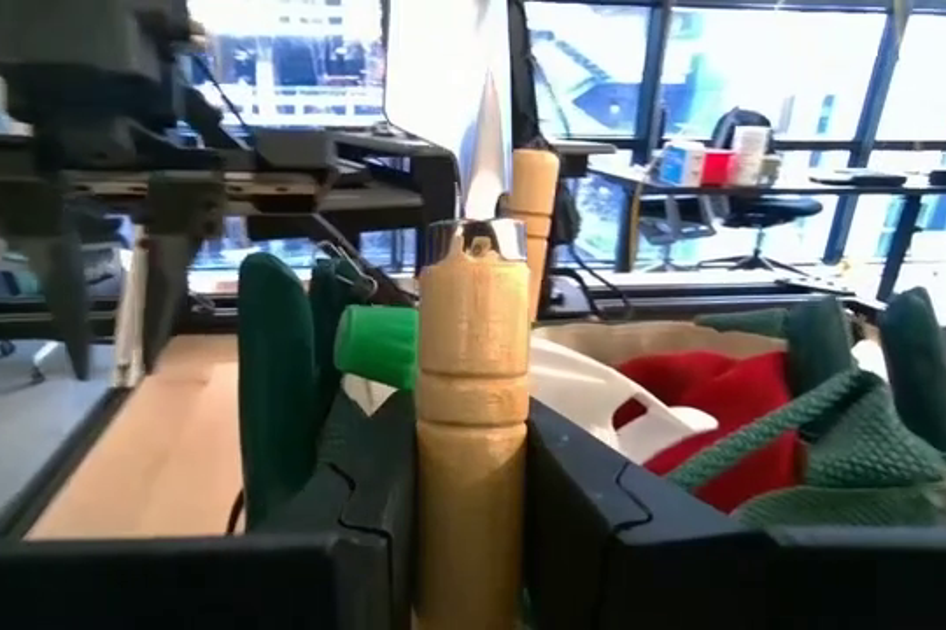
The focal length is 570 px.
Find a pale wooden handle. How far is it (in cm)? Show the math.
Position in the image: (470, 420)
Endpoints: (416, 422), (526, 427)
Size in pixels = √((526 - 416)² + (427 - 422)²) = 110 px
Physical size ≈ 1.7 cm
Depth = focal length × physical size / size in pixels = 570 × 1.7 / 110 = 8.8 cm
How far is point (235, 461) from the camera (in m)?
0.358
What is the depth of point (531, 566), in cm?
8.4
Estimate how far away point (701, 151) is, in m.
2.085
